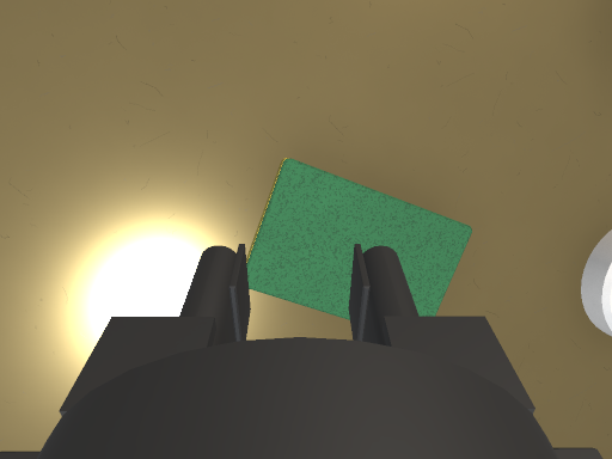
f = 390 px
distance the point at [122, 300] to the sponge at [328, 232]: 0.131 metres
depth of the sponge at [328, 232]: 0.213 metres
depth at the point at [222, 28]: 0.215 metres
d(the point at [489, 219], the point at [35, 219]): 0.273 metres
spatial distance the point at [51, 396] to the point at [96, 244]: 0.101 metres
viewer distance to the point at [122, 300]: 0.237 metres
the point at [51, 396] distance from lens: 0.243 metres
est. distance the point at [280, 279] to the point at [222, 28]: 0.140 metres
